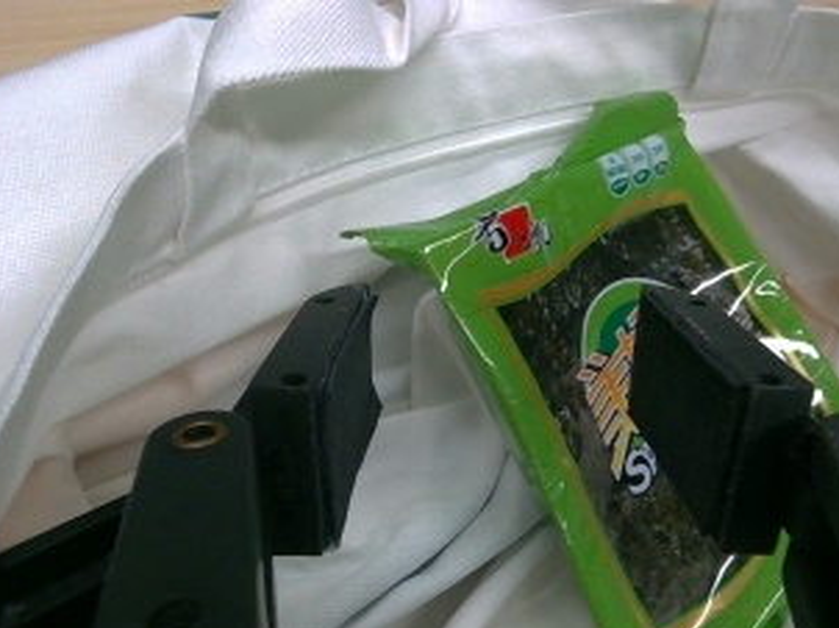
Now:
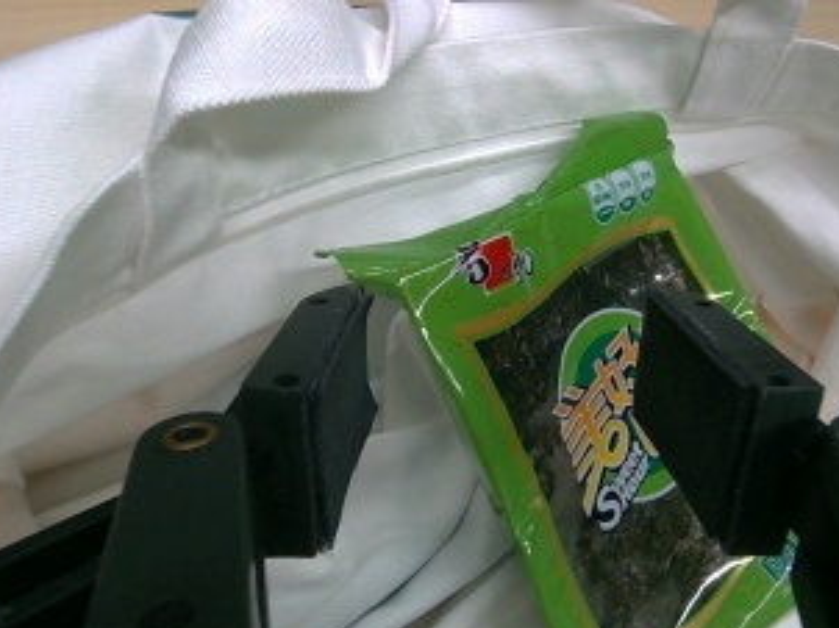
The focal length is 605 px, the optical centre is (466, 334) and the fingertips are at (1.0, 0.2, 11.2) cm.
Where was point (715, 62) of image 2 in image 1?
[721, 37]
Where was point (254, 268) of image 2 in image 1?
[284, 249]
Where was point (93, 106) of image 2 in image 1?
[131, 100]
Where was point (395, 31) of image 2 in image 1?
[412, 17]
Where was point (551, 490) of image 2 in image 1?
[579, 453]
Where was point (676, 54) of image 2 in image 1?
[682, 32]
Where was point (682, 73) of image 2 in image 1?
[689, 51]
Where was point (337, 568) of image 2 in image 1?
[370, 539]
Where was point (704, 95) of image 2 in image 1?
[713, 72]
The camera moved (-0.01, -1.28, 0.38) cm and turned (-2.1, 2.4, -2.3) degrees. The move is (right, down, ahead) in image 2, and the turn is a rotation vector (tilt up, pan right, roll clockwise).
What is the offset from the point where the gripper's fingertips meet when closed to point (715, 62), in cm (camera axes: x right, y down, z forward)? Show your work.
Same point in image 1: (721, 37)
Lens distortion: small
With the camera's turn undone = (721, 37) rotated by (2.1, -2.4, 2.3) degrees = (708, 24)
Disparity in y = 24 - 62 = -38 px
Pixels from centre = 24 - 334 = -310 px
Depth = (focal length * move down - pixels from centre * move ahead) / disparity = (605 * (-1.28) - (-310) * 0.38) / (-38) = (-774.4 - (-117.8)) / (-38) = -656.6 / (-38) = 17.3 cm
Right of the camera = (x - centre x) * depth / focal length = (715 - 466) * 17.3 / 605 = 7.1 cm
Down from the camera = (y - centre y) * depth / focal length = (62 - 334) * 17.3 / 605 = -7.8 cm
From the fingertips = (right, down, depth) - fingertips = (7.1, -7.8, 17.3) - (1.0, 0.2, 11.2) = (6.1, -8.0, 6.1) cm
Between the fingers? no
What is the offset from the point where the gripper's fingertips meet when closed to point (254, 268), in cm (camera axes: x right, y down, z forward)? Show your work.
Same point in image 1: (284, 249)
Lens distortion: small
With the camera's turn undone = (284, 249) rotated by (2.1, -2.4, 2.3) degrees = (259, 217)
Disparity in y = 217 - 268 = -51 px
Pixels from centre = 217 - 334 = -117 px
Depth = (focal length * move down - pixels from centre * move ahead) / disparity = (605 * (-1.28) - (-117) * 0.38) / (-51) = (-774.4 - (-44.46)) / (-51) = -729.94 / (-51) = 14.3 cm
Right of the camera = (x - centre x) * depth / focal length = (254 - 466) * 14.3 / 605 = -5.0 cm
Down from the camera = (y - centre y) * depth / focal length = (268 - 334) * 14.3 / 605 = -1.6 cm
From the fingertips = (right, down, depth) - fingertips = (-5.0, -1.6, 14.3) - (1.0, 0.2, 11.2) = (-6.0, -1.8, 3.1) cm
Between the fingers? no
